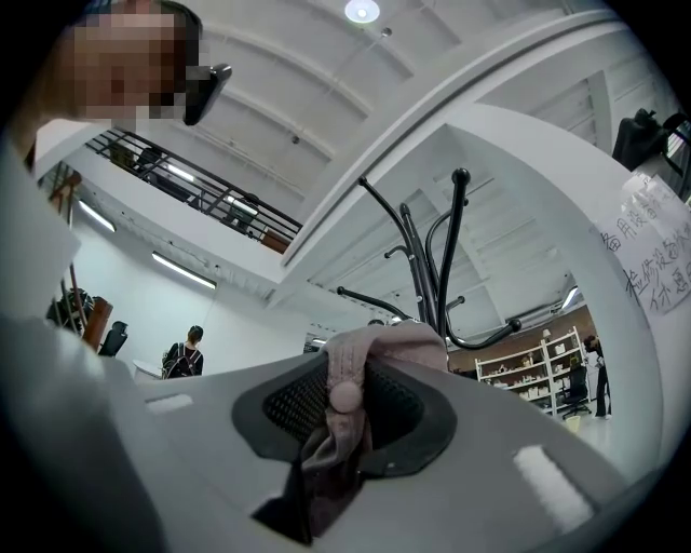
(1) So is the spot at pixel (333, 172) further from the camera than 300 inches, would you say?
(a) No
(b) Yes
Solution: (a)
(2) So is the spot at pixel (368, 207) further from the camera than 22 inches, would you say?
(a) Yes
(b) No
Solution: (a)
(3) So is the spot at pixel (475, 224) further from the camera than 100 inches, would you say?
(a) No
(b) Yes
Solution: (a)
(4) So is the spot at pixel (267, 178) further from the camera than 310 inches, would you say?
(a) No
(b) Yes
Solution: (a)
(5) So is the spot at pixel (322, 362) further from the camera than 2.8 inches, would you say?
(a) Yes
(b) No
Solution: (a)
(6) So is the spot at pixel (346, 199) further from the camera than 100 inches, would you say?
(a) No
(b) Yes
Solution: (a)
